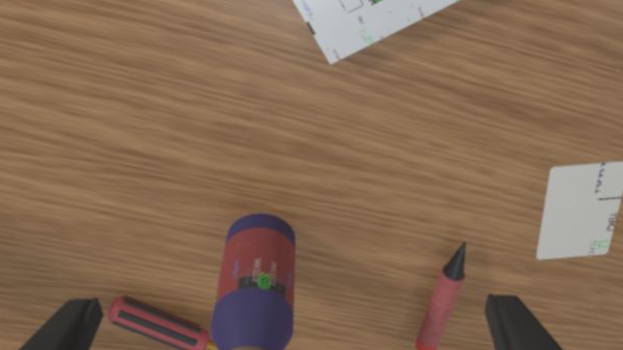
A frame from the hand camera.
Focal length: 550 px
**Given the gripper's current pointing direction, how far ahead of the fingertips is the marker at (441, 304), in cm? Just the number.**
18

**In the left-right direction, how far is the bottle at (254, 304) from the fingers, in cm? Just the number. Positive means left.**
+3

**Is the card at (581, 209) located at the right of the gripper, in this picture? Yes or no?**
Yes.

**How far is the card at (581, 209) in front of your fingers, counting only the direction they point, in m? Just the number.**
0.20

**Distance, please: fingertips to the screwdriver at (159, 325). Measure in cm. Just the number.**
31

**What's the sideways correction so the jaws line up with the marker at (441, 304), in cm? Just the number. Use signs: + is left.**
-9

